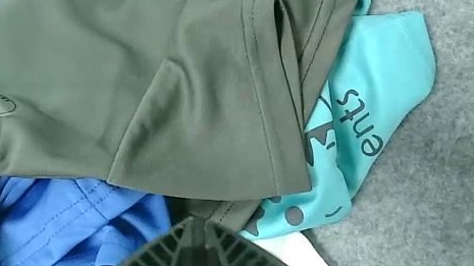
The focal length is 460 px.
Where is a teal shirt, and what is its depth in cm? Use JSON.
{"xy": [381, 75], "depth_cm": 26.5}
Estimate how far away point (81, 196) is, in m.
0.218
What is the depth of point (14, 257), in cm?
23.2
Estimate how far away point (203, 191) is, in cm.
22.9
